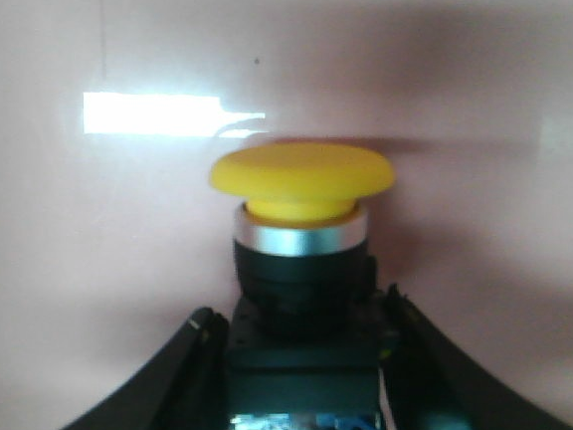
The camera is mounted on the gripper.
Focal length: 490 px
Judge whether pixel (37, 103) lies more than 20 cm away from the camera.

no

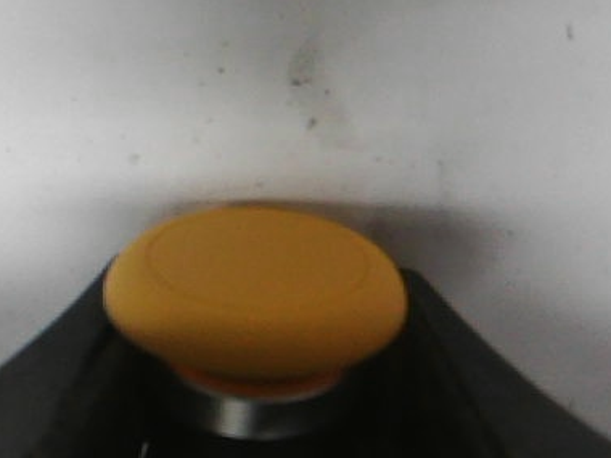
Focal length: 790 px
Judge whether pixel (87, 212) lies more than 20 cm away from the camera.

no

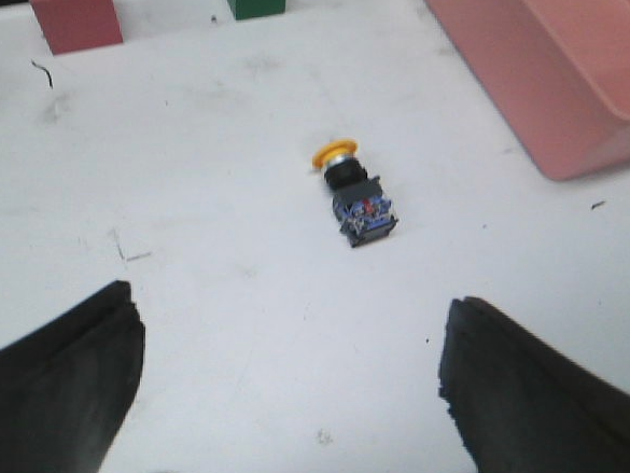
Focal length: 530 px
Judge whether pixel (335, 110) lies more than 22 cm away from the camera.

yes

